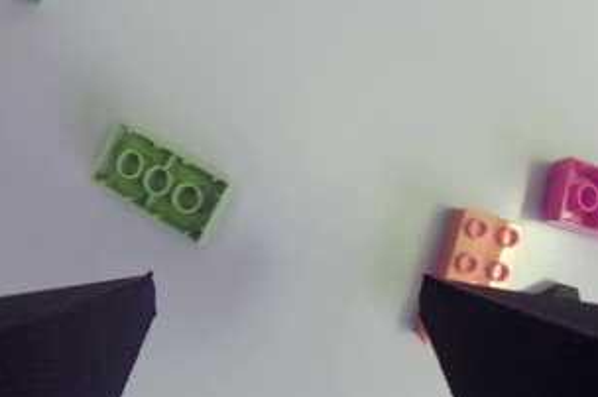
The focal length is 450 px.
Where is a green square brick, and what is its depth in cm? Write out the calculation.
Position in the image: (156, 177)
Edge pixels: (144, 209), (175, 154)
Span in the image = √((175 − 144)² + (209 − 154)²) = 63 px
Physical span ≈ 2.9 cm
Distance from the camera = focal length × physical span ÷ span in the image = 450 × 2.9 ÷ 63 = 20.7 cm
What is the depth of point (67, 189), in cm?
21.8
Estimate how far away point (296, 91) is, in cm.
21.4
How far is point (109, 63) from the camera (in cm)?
22.3
